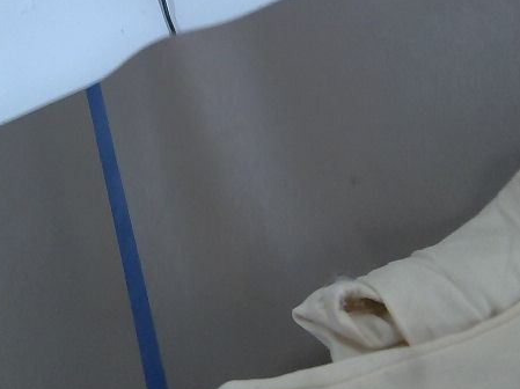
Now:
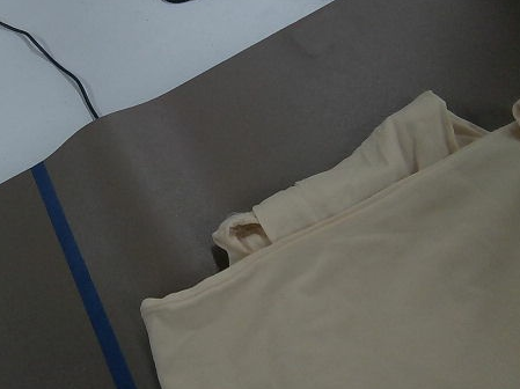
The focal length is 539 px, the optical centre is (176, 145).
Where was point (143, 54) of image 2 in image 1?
out of view
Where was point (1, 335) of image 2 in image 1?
[35, 267]
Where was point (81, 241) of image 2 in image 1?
[128, 179]
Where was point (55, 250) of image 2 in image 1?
[99, 185]
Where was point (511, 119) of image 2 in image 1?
out of view
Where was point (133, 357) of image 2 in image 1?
[167, 318]
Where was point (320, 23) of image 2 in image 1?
out of view
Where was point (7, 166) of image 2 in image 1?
[75, 76]
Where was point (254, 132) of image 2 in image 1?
[346, 76]
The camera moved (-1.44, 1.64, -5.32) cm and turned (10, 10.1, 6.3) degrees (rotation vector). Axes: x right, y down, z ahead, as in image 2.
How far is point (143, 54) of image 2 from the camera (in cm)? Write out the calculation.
Match in image 1: out of view, so can't triangulate
Estimated depth ≈ 54.9 cm
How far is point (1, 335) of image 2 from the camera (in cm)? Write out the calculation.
Match in image 1: (35, 267)
Lens distortion: small
Corrected for the turn = (35, 267) rotated by (-10, -10.1, -6.3) degrees = (-63, 406)
Parallax in y = 406 − 335 = 71 px
Pixels from centre = 406 − 145 = 261 px
Depth = (focal length × move down − pixels from centre × move ahead) ÷ parallax = (539 × 1.64 − 261 × (-5.32)) ÷ 71 = (883.96 − (-1388.52)) ÷ 71 = 2272.48 ÷ 71 = 32.0 cm
